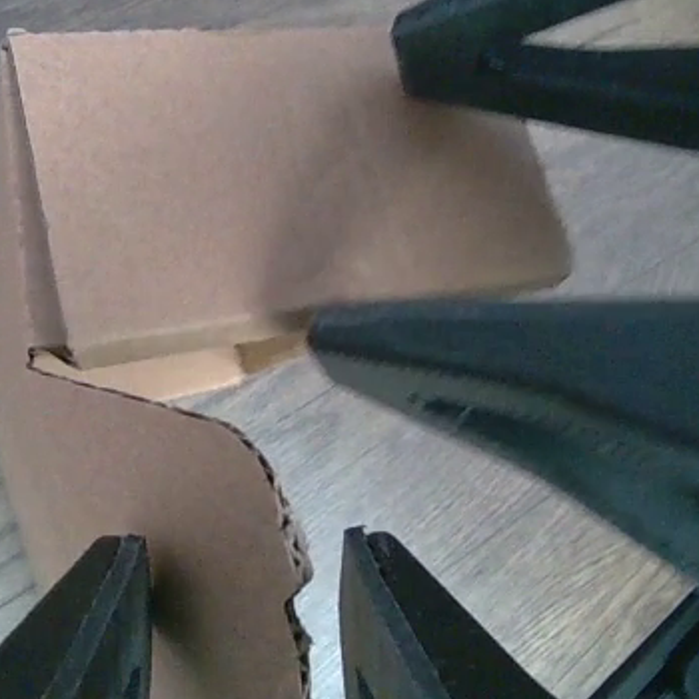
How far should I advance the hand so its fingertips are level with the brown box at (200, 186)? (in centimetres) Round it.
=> Around 4cm forward.
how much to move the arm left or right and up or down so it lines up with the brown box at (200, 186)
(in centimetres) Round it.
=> 1cm to the left and 4cm up.
